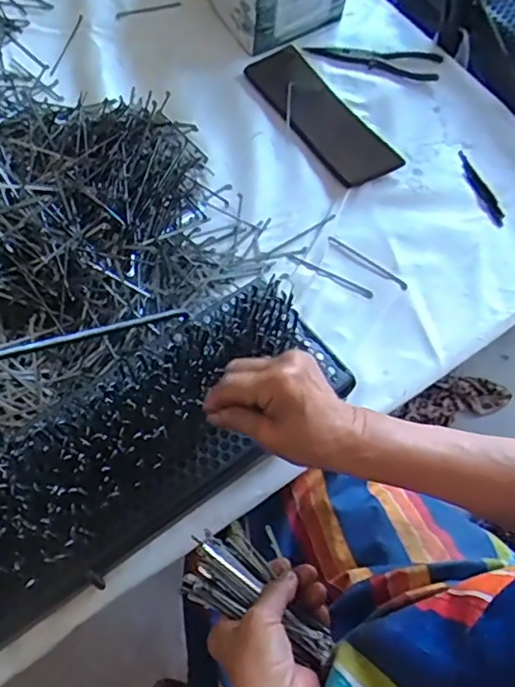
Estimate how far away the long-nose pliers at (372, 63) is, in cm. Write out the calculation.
Opposite edges: (305, 46), (440, 63)
Actual size across the view: about 19.4 cm
Size in pixels = sqrt((440 - 305)^2 + (63 - 46)^2) = 136 px
Focal length: about 590 px
Depth = focal length * actual size / size in pixels = 590 * 19.4 / 136 = 84.2 cm
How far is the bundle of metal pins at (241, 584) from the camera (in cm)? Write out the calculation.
Opposite edges: (184, 574), (333, 660)
Actual size across the view: about 13.7 cm
Size in pixels = sqrt((333 - 184)^2 + (660 - 574)^2) = 172 px
Depth = focal length * actual size / size in pixels = 590 * 13.7 / 172 = 47.0 cm
